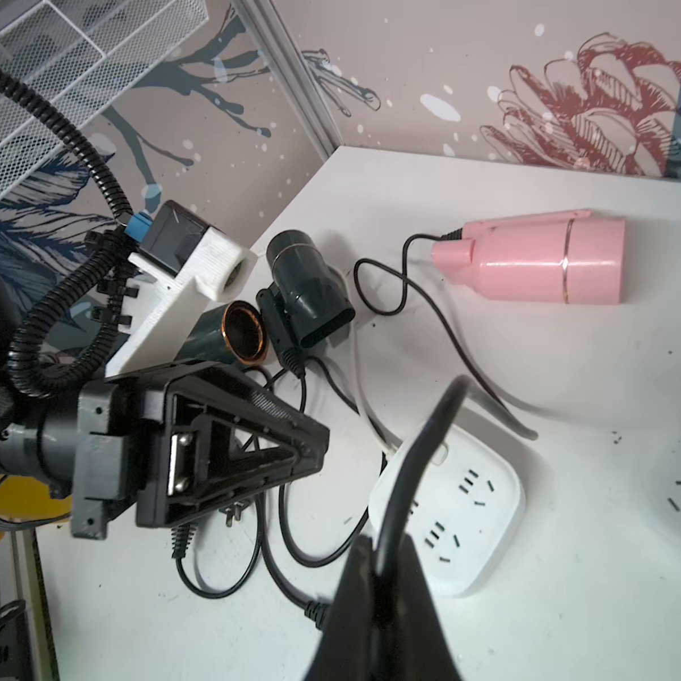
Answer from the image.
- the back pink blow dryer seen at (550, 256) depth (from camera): 0.31 metres
